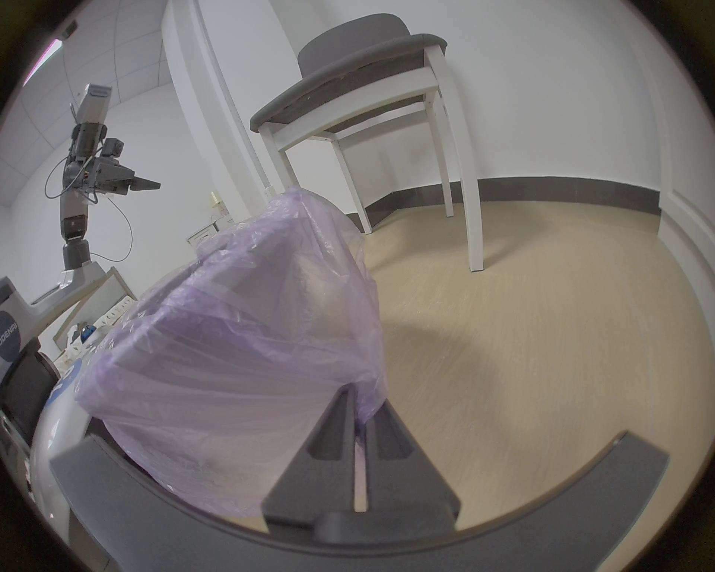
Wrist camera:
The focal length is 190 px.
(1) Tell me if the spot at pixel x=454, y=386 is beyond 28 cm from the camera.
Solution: no
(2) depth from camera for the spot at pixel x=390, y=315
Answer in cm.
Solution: 35.6
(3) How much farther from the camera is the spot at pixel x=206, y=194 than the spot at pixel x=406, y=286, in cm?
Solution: 155.6
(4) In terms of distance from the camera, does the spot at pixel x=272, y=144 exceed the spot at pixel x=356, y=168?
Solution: no
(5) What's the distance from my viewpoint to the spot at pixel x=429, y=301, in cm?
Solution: 34.9
